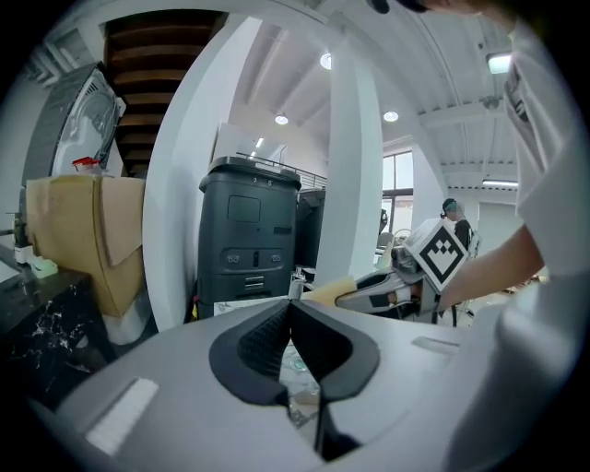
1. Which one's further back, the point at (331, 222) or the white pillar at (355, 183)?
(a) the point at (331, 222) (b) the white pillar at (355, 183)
(a) the point at (331, 222)
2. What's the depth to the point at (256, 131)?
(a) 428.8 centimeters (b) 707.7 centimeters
(a) 428.8 centimeters
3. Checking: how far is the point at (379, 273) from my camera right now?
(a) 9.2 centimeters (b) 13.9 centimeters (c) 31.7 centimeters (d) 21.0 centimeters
(d) 21.0 centimeters
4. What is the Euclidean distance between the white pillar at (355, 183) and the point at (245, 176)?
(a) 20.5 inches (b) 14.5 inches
(a) 20.5 inches
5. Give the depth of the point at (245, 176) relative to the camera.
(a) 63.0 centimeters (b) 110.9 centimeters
(a) 63.0 centimeters
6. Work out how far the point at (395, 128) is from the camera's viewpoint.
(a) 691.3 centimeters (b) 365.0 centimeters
(b) 365.0 centimeters
